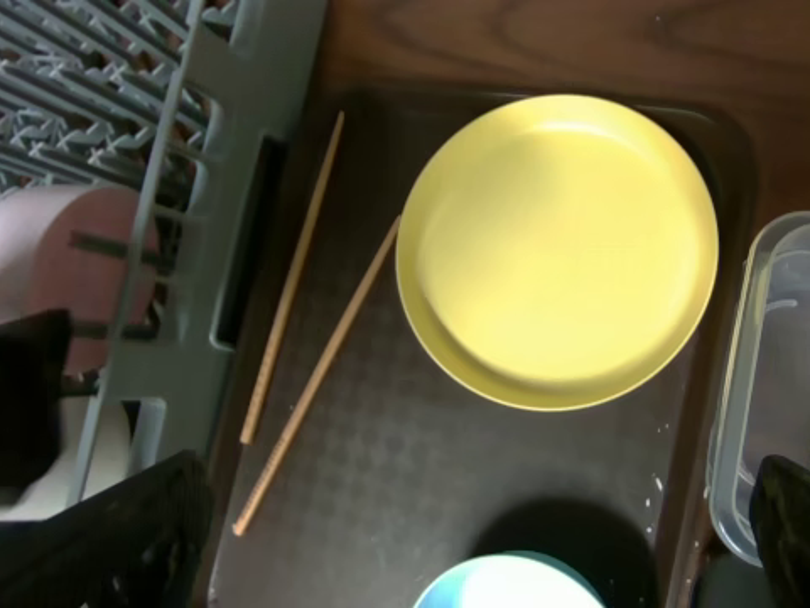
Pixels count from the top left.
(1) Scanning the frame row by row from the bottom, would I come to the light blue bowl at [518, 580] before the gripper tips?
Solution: yes
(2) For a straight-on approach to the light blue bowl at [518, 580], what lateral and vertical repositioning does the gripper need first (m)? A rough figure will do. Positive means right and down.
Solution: +0.02, +0.19
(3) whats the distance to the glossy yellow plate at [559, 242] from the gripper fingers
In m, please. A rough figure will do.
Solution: 0.26
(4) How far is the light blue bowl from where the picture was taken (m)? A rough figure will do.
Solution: 0.30
